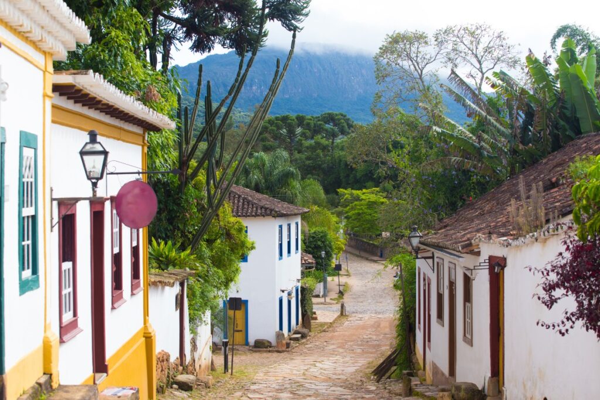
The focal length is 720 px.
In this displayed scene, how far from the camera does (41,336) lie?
6734 mm

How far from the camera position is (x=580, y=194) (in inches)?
210

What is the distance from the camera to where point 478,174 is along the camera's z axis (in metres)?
19.2

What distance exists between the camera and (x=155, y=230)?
18609 millimetres

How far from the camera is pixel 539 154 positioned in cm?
1753

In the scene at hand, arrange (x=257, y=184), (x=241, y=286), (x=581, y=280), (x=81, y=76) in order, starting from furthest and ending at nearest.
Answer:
1. (x=257, y=184)
2. (x=241, y=286)
3. (x=81, y=76)
4. (x=581, y=280)

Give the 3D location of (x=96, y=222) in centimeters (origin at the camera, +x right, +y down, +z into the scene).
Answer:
(-272, 30, 959)

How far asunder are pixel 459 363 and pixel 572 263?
8472 millimetres

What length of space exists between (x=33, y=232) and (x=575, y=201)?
15.4ft

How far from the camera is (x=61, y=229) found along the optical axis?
26.2 feet

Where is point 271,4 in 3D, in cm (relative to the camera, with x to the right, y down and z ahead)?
(-81, -559, 2052)

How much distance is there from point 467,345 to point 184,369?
6.80m

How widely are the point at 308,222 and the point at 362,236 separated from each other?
2371 centimetres

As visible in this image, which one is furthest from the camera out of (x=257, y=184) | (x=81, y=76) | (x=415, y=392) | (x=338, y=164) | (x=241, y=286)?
(x=338, y=164)

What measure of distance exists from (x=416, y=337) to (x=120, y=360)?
12.1 metres

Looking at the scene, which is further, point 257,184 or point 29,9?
point 257,184

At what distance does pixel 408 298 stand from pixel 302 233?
2587cm

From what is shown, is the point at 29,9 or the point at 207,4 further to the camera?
the point at 207,4

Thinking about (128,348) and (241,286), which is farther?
(241,286)

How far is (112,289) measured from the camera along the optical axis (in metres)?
10.1

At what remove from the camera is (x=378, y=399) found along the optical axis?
15.1 meters

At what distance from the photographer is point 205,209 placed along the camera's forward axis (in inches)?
781

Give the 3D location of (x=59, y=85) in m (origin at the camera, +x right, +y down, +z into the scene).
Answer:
(-2.53, -1.21, 7.53)
